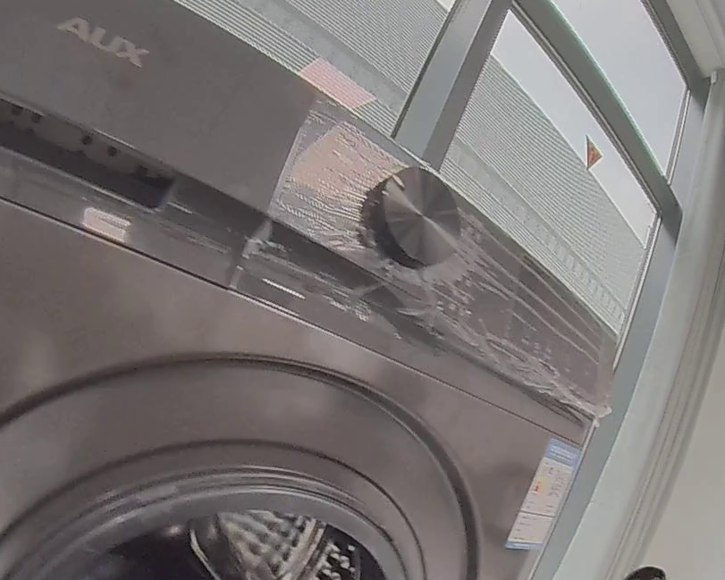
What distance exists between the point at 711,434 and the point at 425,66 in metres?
2.185

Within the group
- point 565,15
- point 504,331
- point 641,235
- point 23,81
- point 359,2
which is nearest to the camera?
point 23,81

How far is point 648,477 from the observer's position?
1663 millimetres

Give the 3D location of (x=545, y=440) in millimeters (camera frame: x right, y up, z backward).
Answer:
(159, -125, -366)

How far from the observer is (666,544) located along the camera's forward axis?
183.4cm

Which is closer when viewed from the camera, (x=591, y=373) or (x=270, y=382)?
(x=270, y=382)

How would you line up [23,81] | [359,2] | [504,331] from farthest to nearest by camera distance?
[359,2] > [504,331] > [23,81]

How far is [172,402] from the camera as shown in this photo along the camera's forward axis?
21.7 centimetres

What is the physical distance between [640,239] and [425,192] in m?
2.112

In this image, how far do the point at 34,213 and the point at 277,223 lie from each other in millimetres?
109

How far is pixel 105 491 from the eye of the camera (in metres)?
0.202

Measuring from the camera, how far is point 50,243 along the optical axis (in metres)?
0.182

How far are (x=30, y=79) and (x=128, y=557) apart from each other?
0.496m

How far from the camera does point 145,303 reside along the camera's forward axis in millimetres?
204

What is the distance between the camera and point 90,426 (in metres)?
0.197

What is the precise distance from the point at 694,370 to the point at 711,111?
4.380 feet

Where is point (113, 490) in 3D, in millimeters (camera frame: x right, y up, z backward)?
(-128, -95, -204)

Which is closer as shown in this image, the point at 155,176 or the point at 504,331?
the point at 155,176

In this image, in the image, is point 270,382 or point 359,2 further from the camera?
point 359,2

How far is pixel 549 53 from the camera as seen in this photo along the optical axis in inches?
58.05

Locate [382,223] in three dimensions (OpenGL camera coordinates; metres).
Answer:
(0.010, 0.036, -0.254)

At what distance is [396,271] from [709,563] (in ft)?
8.364

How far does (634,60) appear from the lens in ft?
5.892
